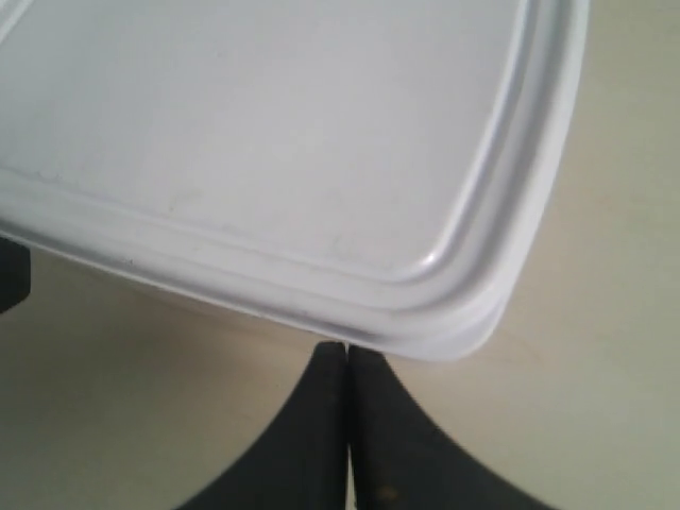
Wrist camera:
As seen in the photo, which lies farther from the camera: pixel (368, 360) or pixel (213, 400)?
pixel (213, 400)

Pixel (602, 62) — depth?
8.2 inches

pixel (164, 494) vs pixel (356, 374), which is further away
pixel (164, 494)

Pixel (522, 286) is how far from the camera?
6.9 inches

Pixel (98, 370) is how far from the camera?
7.5 inches

